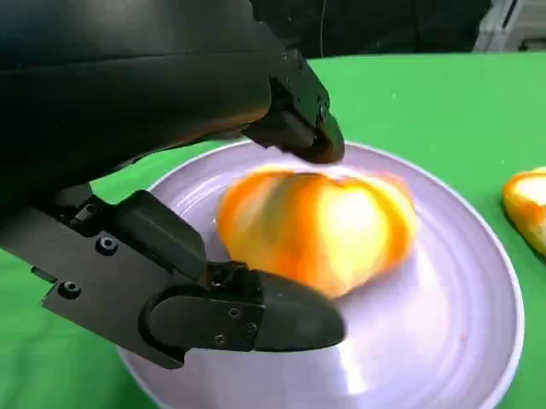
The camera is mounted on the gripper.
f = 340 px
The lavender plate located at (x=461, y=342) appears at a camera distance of 15.3 centimeters.
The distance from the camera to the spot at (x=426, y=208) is 20.9 centimeters.
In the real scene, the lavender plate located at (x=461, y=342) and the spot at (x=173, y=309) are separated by 13.6 centimeters, point to point.
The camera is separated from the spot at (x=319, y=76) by 40.7 centimeters.
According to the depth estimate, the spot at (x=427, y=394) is 13.7 centimeters from the camera.
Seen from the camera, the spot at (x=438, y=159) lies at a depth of 27.0 centimeters.
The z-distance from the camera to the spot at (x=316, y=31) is 75.8 centimeters.
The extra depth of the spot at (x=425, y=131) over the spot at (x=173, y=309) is 22.1 centimeters.
